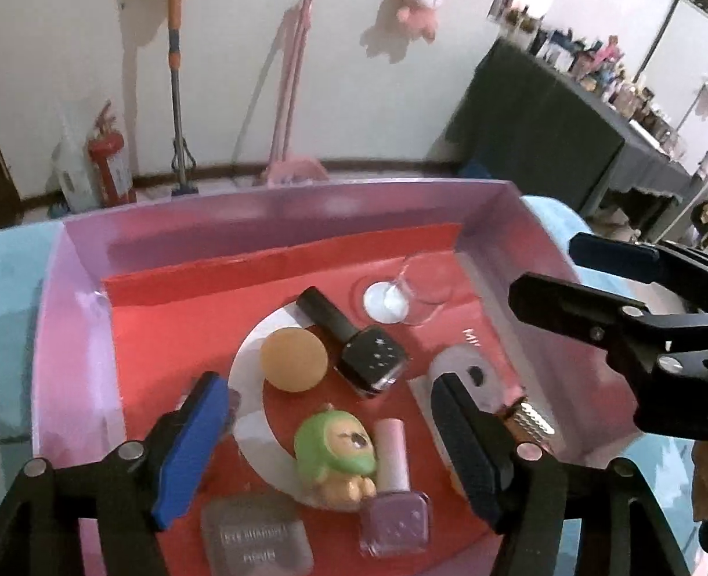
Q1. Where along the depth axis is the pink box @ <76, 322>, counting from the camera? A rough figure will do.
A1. The pink box @ <76, 322> sits about 6 in away.

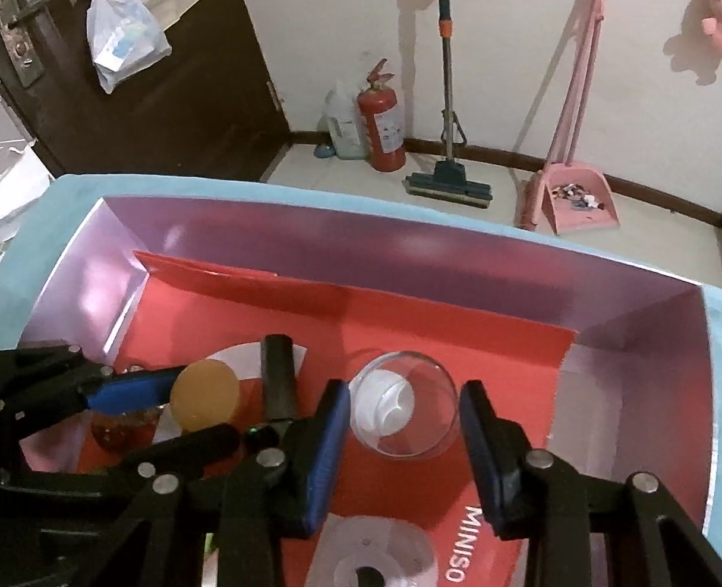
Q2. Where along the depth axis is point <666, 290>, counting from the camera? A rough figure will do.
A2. Point <666, 290> sits about 4 in away.

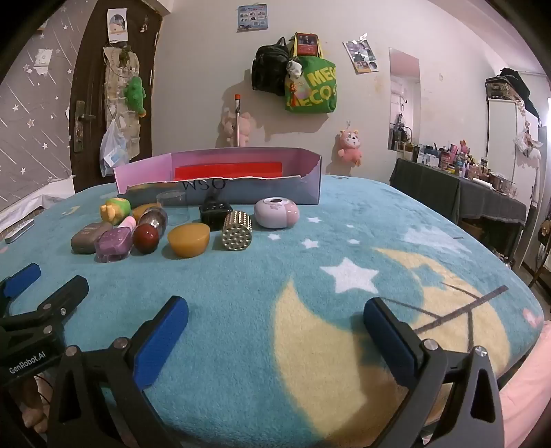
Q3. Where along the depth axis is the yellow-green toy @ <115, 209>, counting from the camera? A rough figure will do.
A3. The yellow-green toy @ <115, 209> sits about 8 in away.

